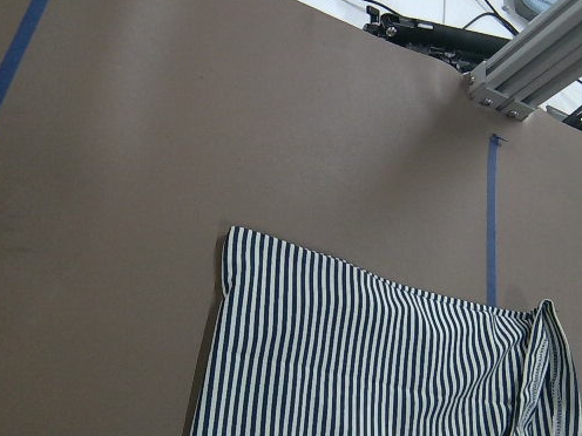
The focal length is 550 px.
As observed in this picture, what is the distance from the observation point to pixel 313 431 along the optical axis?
0.355 meters

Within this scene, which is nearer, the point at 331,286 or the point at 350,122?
the point at 331,286

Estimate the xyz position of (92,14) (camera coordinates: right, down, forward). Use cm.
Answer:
(-14.4, -14.8, 40.4)

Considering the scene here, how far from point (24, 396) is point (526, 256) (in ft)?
1.346

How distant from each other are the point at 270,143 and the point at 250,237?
8.1 cm

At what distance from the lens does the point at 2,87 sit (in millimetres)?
360

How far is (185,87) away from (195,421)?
0.237 metres

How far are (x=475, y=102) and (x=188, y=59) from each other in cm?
27.9

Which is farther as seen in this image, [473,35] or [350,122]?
[473,35]

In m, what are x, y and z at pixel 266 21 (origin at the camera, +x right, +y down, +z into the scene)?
(-0.020, -0.166, 0.466)

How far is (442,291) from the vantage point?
0.442m

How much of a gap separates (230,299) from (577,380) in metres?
0.316

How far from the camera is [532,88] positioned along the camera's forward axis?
500 mm

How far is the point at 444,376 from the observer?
1.328 ft

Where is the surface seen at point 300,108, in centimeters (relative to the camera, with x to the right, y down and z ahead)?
(0.8, -8.9, 44.7)

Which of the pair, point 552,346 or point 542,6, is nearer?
point 552,346

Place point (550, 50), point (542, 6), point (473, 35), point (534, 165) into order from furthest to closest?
point (542, 6) > point (473, 35) > point (534, 165) > point (550, 50)

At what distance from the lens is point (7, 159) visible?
34.5cm

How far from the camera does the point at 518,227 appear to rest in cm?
49.6

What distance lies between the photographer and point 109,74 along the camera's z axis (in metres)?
0.392

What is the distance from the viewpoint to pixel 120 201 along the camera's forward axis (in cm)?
36.3

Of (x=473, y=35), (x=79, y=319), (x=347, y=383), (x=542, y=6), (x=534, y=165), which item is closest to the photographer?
(x=79, y=319)

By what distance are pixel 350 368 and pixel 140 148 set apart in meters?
0.213
